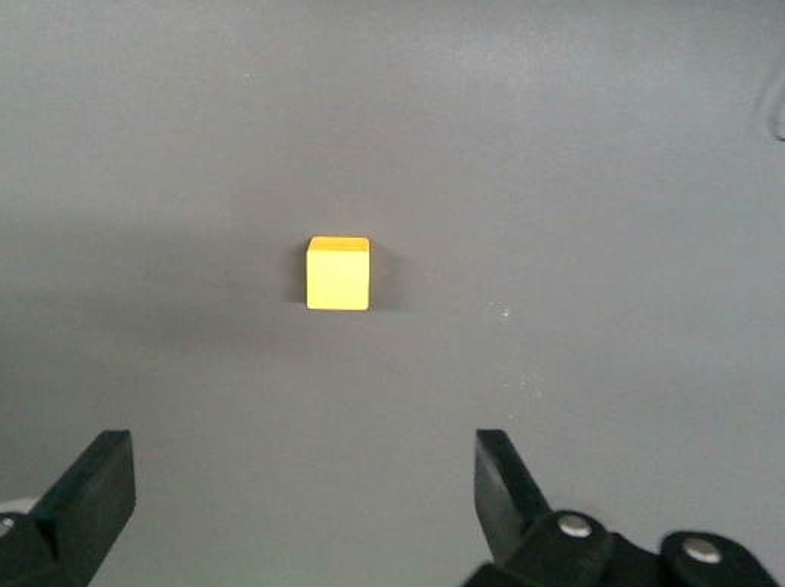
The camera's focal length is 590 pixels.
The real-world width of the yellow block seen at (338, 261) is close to 4.9 centimeters.
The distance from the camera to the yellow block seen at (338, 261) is 47.7 centimeters.
